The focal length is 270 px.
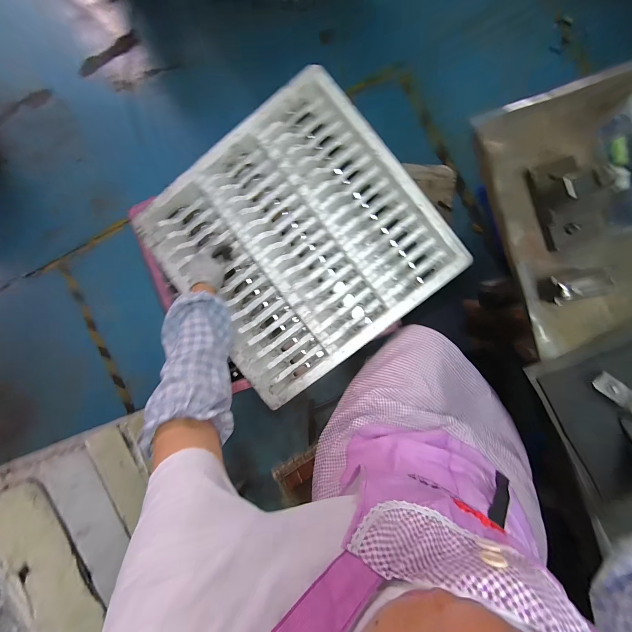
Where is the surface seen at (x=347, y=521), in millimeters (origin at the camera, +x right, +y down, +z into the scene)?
(28, 185, 246)

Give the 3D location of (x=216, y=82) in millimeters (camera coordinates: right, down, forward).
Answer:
(-456, -1068, 1250)

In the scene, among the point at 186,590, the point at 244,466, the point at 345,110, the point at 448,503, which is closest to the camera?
the point at 186,590

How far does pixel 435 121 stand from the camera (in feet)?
3.780

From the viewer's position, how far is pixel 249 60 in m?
1.190

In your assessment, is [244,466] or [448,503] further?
[244,466]

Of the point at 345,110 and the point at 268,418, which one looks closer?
the point at 345,110

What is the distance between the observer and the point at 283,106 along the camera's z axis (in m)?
0.612

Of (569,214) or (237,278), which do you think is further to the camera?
(237,278)

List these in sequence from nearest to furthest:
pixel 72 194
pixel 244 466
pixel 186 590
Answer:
pixel 186 590 < pixel 244 466 < pixel 72 194

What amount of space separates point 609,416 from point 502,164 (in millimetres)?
430

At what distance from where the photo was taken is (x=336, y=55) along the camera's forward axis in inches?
46.74

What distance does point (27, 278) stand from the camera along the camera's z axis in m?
1.561

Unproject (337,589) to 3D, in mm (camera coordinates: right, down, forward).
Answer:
(15, 194, 194)

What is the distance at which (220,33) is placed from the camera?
116.0 cm

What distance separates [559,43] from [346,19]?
32.79 inches

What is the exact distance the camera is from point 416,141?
1.189 meters

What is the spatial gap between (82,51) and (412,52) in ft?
5.959

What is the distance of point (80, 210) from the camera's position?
1.468 m

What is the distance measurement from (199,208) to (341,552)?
68.5 centimetres

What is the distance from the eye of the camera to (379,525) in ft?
0.804

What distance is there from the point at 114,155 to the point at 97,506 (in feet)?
5.266

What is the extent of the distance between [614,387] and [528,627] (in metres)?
0.385
